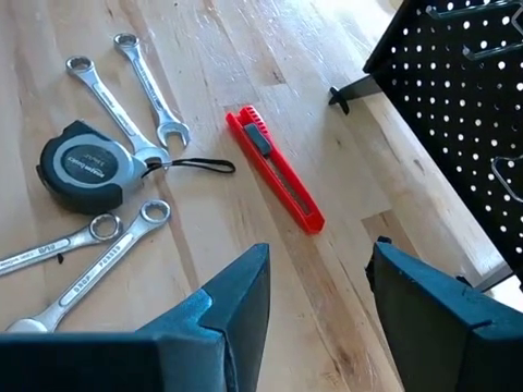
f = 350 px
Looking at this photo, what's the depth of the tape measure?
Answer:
Approximately 255 mm.
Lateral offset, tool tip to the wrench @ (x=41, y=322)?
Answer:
Left by 174 mm.
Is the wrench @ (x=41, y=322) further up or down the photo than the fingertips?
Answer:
Down.
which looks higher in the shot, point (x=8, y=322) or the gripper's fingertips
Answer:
The gripper's fingertips.
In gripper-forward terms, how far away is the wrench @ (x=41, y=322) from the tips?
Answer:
Approximately 89 mm.
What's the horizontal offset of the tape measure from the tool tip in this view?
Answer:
Left by 156 mm.
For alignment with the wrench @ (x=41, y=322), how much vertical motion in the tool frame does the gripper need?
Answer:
Down by 101 mm.
